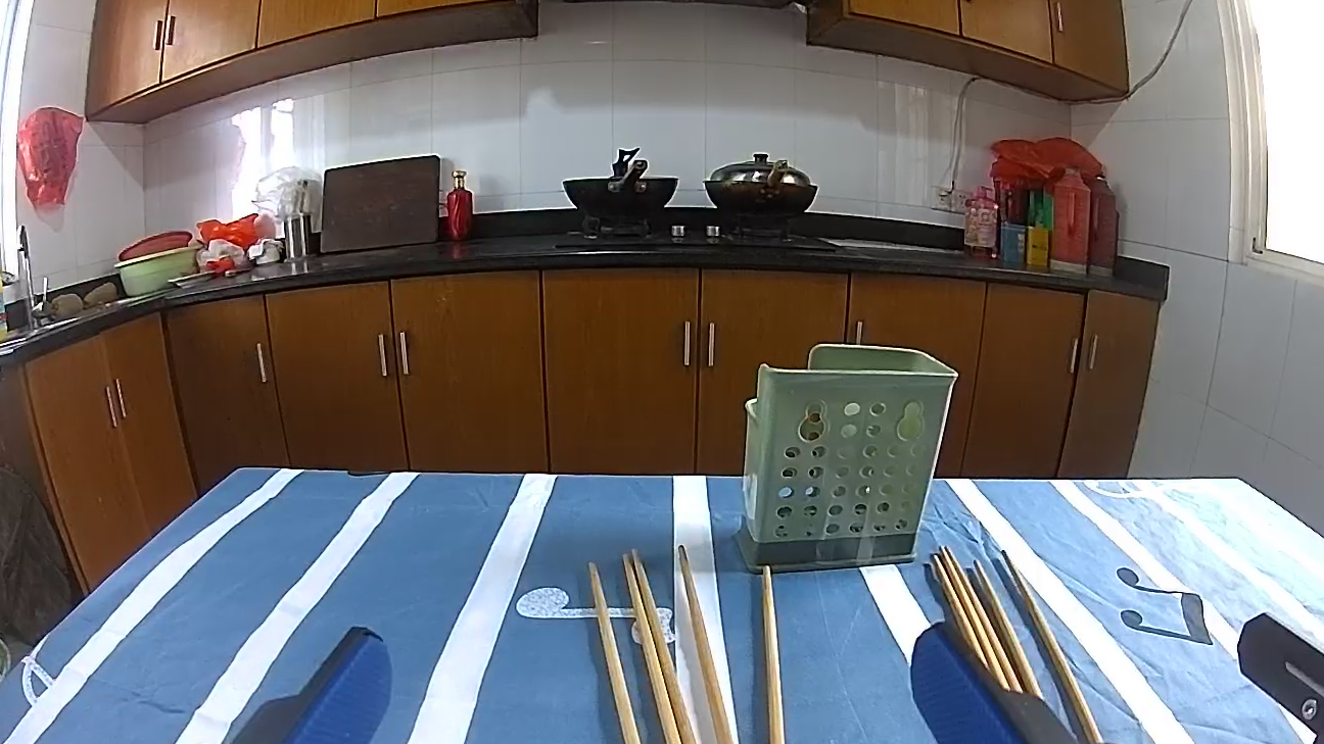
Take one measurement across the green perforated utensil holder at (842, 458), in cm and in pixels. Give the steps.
Physical size ≈ 15.7 cm
Edge pixels: (843, 565), (853, 344)
Size in the image = √((853 - 843)² + (565 - 344)²) = 221 px
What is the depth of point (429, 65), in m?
1.683
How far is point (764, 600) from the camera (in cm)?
38.6
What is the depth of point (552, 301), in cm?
145.7
